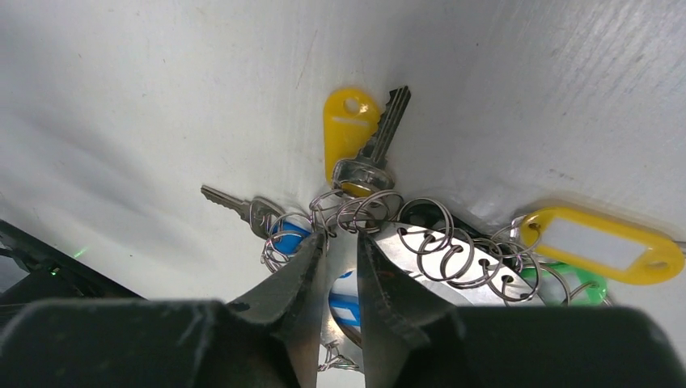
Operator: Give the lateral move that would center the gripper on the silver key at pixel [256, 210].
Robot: 1.8 inches to the left
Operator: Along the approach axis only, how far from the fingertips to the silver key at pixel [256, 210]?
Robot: approx. 1.2 inches
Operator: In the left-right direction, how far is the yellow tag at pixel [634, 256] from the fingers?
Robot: 4.0 inches to the right
